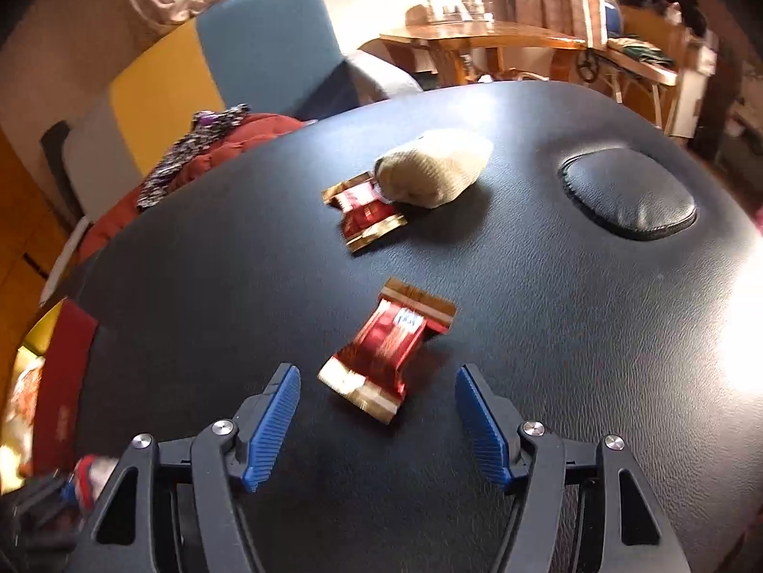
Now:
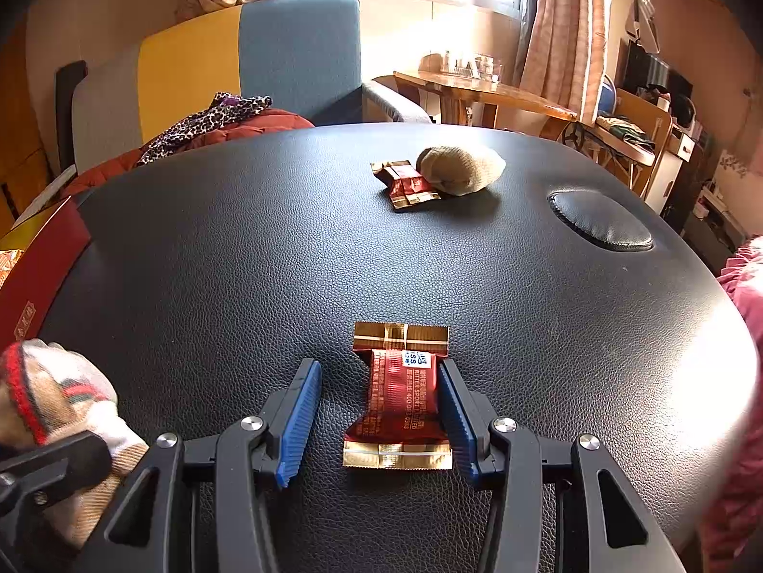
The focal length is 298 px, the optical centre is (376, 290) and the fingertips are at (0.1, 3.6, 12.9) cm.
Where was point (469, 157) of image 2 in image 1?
[430, 162]
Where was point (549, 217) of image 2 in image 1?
[561, 206]
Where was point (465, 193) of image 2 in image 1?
[439, 204]
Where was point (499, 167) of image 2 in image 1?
[480, 157]
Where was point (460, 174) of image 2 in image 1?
[424, 185]
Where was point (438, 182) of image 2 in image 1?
[405, 196]
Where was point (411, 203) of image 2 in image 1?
[368, 241]
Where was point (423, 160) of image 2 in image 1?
[378, 175]
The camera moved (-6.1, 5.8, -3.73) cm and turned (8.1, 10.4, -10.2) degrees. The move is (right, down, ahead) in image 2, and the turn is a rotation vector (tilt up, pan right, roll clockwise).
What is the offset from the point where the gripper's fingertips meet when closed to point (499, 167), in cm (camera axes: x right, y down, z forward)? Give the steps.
Same point in image 1: (480, 157)
Lens distortion: too large to triangulate
Depth by eye ≈ 23.0 cm
Right of the camera ≈ 10.8 cm
Down from the camera ≈ -10.8 cm
Offset = (right, down, depth) - fingertips = (10.8, -10.8, 23.0) - (0.1, 3.6, 12.9) = (10.7, -14.4, 10.1) cm
Between the fingers? no
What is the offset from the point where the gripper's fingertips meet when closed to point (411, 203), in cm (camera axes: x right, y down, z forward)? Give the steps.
Same point in image 1: (368, 241)
Lens distortion: small
With the camera's turn undone = (368, 241) rotated by (-8.1, -10.4, 10.2) degrees = (319, 277)
Disparity in x = 319 - 411 = -92 px
Pixels from centre = 319 - 376 = -57 px
Depth = (focal length * move right - pixels from centre * move ahead) / disparity = (298 * (-6.1) - (-57) * (-3.73)) / (-92) = (-1817.8 - 212.61) / (-92) = -2030.41 / (-92) = 22.1 cm
Right of the camera ≈ 2.6 cm
Down from the camera ≈ -6.7 cm
Offset = (right, down, depth) - fingertips = (2.6, -6.7, 22.1) - (0.1, 3.6, 12.9) = (2.5, -10.3, 9.2) cm
Between the fingers? no
